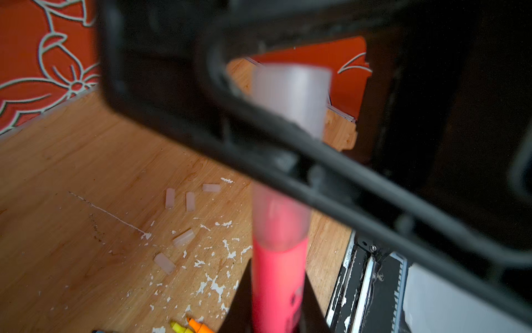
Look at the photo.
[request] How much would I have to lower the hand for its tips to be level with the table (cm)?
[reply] Around 29.2 centimeters
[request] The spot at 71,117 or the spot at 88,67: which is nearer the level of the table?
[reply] The spot at 71,117
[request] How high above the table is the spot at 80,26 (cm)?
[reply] Around 10.6 centimeters
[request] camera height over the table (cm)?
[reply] Around 39.8 centimeters
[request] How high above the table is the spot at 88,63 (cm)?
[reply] Around 3.4 centimeters
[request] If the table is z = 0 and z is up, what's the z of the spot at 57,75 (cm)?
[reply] Around 3.7 centimeters
